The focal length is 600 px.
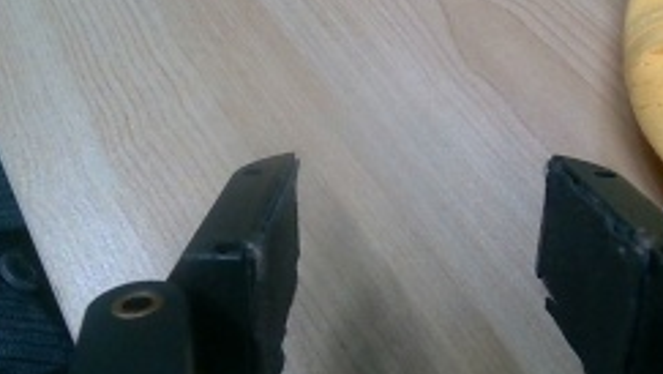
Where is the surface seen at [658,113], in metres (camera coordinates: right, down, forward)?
(0.071, -0.016, 0.125)

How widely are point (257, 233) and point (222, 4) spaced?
11.7 cm

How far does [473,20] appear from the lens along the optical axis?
16.5 centimetres

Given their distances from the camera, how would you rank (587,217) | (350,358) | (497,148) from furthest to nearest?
1. (497,148)
2. (350,358)
3. (587,217)

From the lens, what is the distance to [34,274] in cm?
14.6

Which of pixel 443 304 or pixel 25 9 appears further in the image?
pixel 25 9

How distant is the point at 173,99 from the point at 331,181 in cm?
4.9

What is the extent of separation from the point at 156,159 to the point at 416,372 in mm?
81

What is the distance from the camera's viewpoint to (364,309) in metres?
0.128

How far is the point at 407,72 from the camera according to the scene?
0.158 m

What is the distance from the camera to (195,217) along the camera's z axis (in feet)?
0.465

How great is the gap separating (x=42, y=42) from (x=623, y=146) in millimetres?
160

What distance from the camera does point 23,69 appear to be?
0.167 m

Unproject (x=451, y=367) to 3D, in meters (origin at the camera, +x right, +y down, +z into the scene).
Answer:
(0.025, 0.037, 0.122)

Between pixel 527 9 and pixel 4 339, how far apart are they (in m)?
0.156

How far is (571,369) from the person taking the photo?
119 millimetres

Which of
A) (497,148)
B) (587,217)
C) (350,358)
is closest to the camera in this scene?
(587,217)

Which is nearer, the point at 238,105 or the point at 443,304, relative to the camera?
the point at 443,304

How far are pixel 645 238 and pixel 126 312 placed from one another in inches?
2.44

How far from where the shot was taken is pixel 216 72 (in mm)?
162

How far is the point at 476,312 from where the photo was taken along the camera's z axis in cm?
12.6

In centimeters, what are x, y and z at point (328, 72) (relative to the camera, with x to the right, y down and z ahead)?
(0.0, -3.1, 16.0)

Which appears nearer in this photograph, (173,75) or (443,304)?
(443,304)
